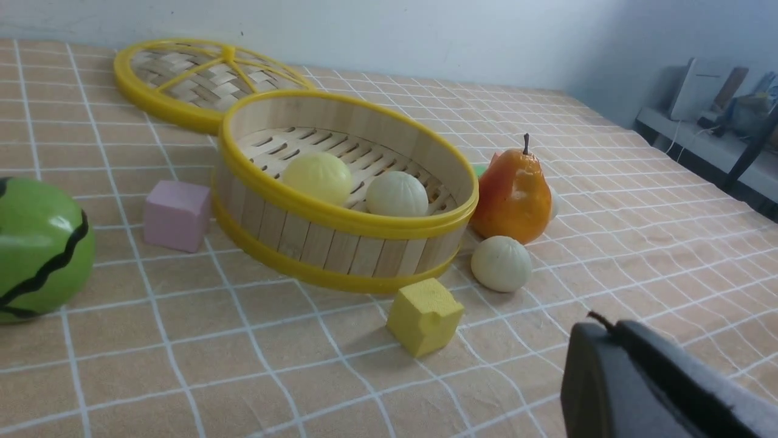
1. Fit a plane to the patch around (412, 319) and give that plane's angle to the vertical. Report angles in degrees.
Around 2 deg.
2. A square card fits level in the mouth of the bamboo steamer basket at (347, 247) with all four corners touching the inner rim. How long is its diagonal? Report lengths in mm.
Around 214 millimetres.
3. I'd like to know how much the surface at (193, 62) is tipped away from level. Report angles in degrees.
Around 9 deg.
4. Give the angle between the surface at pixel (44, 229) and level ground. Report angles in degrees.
Around 41 deg.
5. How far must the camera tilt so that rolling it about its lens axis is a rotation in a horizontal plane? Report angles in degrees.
Around 60 deg.
